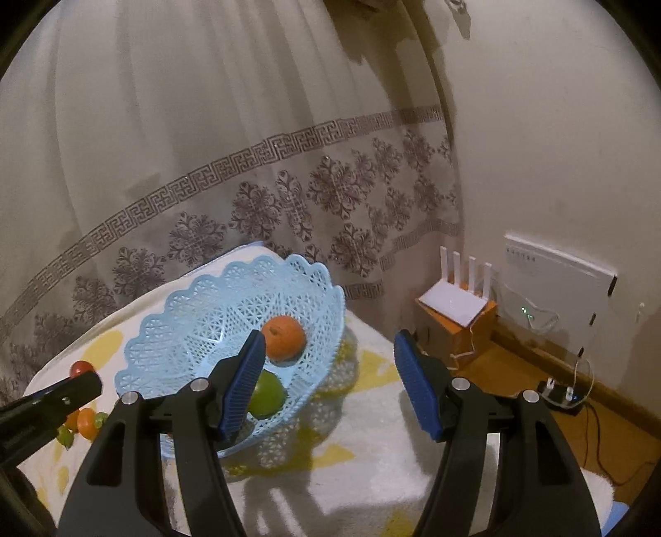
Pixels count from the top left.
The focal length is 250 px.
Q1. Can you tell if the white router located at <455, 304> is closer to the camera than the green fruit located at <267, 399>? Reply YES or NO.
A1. NO.

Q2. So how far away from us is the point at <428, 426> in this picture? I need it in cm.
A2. 6.8 cm.

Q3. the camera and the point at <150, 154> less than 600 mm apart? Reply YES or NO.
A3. YES.

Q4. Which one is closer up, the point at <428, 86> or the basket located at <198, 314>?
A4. The basket located at <198, 314>.

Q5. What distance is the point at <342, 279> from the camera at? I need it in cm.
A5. 63.2 cm.

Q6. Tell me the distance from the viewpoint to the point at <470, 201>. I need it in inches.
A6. 28.6 in.

